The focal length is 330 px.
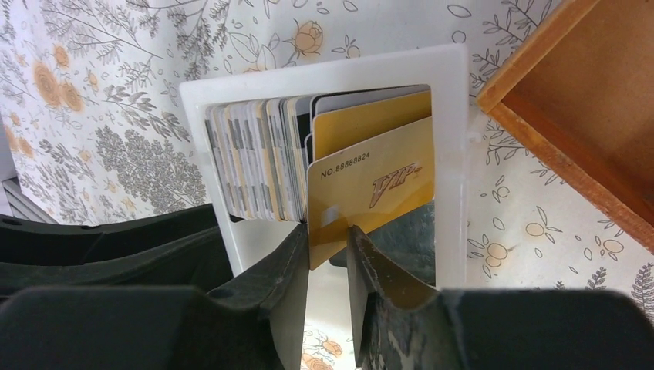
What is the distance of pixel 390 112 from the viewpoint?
0.422 feet

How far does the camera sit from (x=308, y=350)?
0.315 metres

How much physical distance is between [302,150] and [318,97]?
0.022m

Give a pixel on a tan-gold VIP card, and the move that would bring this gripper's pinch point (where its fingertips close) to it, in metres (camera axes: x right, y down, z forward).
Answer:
(370, 185), offset (0.017, -0.020, -0.011)

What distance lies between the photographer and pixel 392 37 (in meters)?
0.172

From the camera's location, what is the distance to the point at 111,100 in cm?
30.5

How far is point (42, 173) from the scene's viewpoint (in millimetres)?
440

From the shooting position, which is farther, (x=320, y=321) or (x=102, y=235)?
(x=320, y=321)

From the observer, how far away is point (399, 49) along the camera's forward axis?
17.3cm

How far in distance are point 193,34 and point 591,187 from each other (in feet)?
0.801

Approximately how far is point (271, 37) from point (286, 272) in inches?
6.48

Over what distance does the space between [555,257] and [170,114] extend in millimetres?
289

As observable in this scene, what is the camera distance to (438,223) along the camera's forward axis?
0.116 metres

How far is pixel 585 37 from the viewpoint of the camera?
0.135 m

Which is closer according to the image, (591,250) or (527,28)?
(527,28)

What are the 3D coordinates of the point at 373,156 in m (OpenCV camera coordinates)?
(0.017, -0.013, 0.131)

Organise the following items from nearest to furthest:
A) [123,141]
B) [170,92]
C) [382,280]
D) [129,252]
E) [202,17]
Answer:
[382,280]
[129,252]
[202,17]
[170,92]
[123,141]

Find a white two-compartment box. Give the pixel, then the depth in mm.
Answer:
(324, 69), 116 mm

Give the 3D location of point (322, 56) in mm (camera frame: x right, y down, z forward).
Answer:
(-4, -77, 193)
